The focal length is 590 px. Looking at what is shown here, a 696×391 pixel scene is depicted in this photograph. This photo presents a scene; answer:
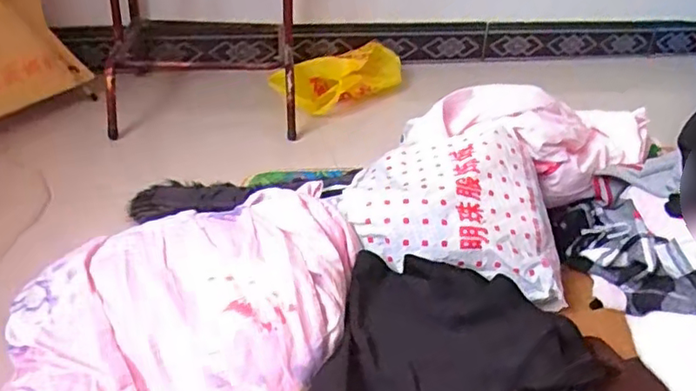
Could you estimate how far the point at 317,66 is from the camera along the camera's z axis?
1319 millimetres

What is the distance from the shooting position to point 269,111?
140.1 cm

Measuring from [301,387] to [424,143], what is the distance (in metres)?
0.435

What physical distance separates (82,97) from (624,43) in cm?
154.9

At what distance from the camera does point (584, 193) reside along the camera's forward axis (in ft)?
3.332

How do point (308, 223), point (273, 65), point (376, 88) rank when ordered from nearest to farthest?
point (308, 223) < point (273, 65) < point (376, 88)

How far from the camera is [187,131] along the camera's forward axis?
1.380 metres

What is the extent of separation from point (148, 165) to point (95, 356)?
2.539 feet

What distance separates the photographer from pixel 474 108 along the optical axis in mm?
993

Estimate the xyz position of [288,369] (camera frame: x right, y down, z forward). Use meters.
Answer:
(-0.064, 0.189, 0.643)

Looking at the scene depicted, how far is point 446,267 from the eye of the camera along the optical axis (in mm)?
799

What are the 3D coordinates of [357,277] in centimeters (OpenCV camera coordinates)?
(1.2, 10.8, 78.3)

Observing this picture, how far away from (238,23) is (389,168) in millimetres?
683

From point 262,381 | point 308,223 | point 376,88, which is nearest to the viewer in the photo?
point 262,381

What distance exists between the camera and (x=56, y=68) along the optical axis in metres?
1.288

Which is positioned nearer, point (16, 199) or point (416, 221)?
point (416, 221)

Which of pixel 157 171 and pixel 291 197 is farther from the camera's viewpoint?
pixel 157 171

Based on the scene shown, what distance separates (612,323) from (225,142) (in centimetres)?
94.2

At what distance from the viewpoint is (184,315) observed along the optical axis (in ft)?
2.165

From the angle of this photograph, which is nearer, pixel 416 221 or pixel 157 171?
pixel 416 221

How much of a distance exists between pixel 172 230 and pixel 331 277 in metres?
0.226

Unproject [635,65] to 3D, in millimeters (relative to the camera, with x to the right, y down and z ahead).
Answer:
(896, -405, 1853)

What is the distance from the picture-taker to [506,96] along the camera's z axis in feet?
3.344
